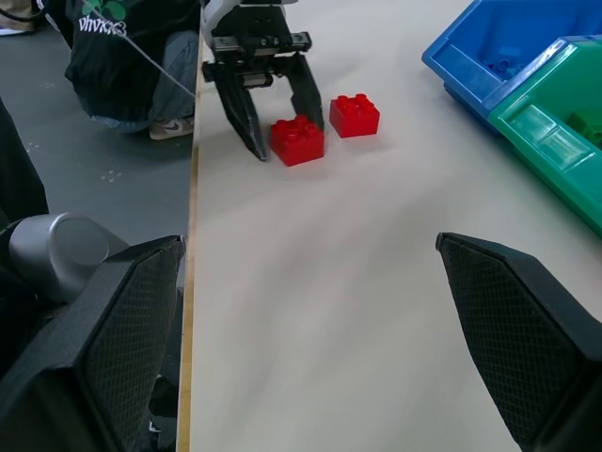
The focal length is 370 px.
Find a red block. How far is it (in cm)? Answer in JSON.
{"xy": [354, 117], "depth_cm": 28.2}
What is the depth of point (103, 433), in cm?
5.9
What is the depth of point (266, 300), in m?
0.184
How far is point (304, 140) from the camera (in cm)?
25.5
